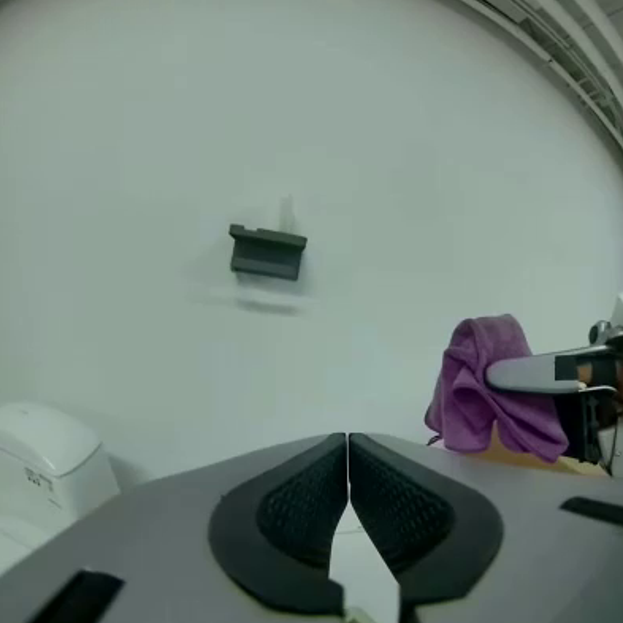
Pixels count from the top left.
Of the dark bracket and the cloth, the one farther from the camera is the dark bracket.
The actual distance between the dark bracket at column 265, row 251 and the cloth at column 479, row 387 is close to 47.2 centimeters.
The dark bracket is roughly 9.5 centimeters across.
